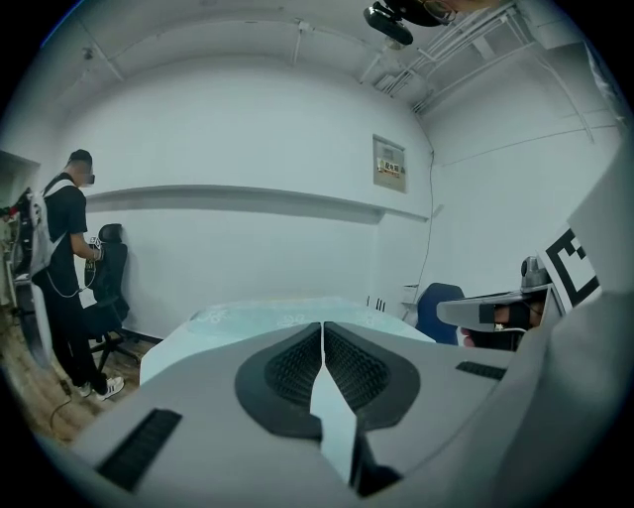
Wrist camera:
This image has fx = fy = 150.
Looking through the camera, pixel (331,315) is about 0.7 meters away.
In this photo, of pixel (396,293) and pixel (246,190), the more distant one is pixel (396,293).
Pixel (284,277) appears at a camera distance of 1.2 meters.
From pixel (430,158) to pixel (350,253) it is 1.6 meters.
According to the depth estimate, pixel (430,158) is 1.4 meters from the camera.
